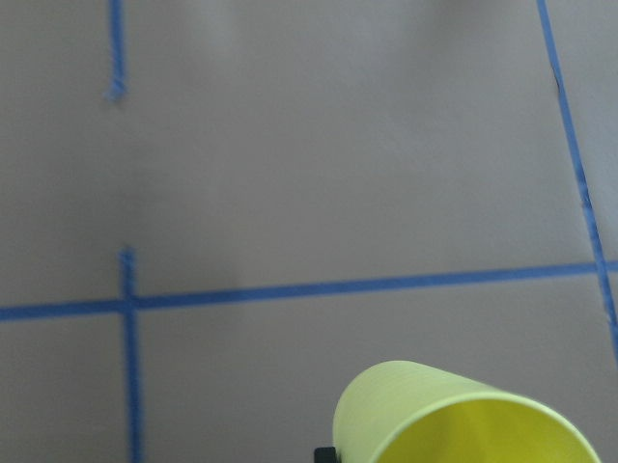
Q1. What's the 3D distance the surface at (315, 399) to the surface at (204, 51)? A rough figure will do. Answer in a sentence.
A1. The direct distance between the surface at (315, 399) and the surface at (204, 51) works out to 330 millimeters.

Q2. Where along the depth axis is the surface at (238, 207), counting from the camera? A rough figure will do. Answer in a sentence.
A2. From where the picture was taken, the surface at (238, 207) is about 395 millimeters away.

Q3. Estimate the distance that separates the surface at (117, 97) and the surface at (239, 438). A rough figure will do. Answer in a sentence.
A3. The surface at (117, 97) and the surface at (239, 438) sit about 310 millimeters from each other.

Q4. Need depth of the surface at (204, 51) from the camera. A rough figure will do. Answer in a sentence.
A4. The distance from the camera to the surface at (204, 51) is 423 millimeters.

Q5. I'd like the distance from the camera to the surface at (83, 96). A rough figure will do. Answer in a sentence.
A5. Relative to the camera, the surface at (83, 96) sits at a depth of 396 millimeters.

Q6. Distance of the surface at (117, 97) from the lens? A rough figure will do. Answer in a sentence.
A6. The surface at (117, 97) is at a depth of 401 millimeters.

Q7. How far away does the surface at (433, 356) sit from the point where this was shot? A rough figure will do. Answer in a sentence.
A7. The surface at (433, 356) has a depth from the camera of 388 millimeters.

